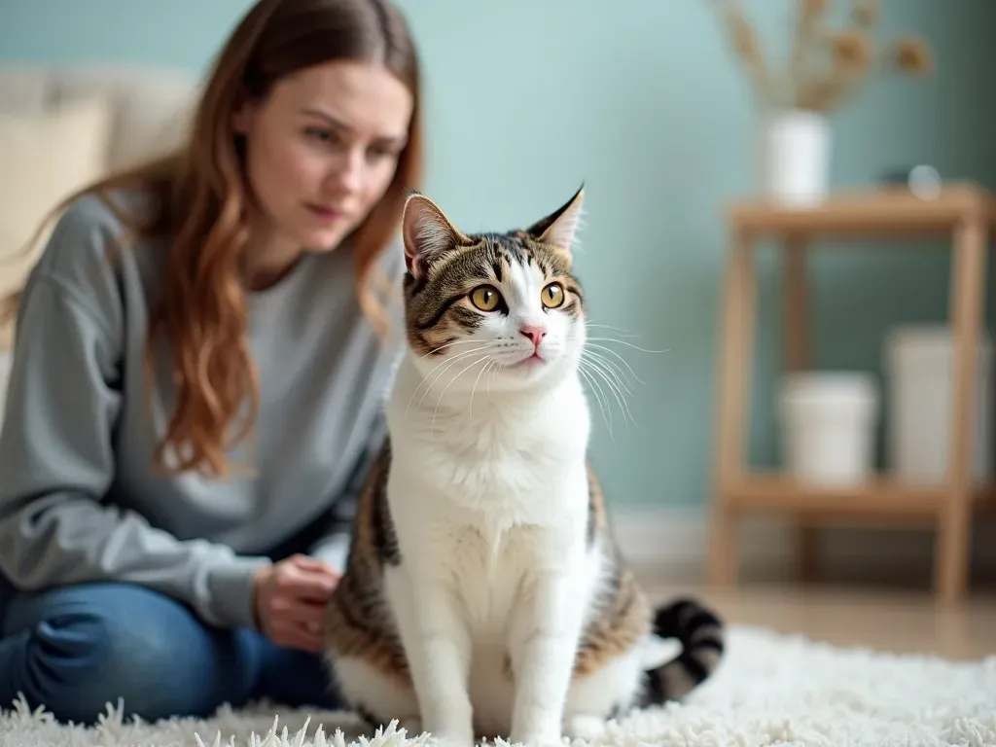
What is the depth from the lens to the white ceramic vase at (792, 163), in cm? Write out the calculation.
Opposite edges: (795, 109), (795, 205)
Physical span across the view ≈ 23.9 cm
Span in pixels = 205 - 109 = 96 px
Focal length ≈ 1110 px
Distance from the camera = focal length · physical span / span in pixels = 1110 · 23.9 / 96 = 276.3 cm
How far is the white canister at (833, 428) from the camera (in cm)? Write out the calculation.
Opposite edges: (827, 371), (827, 485)
Physical span across the view ≈ 28.1 cm
Span in pixels = 485 - 371 = 114 px
Distance from the camera = focal length · physical span / span in pixels = 1110 · 28.1 / 114 = 273.6 cm
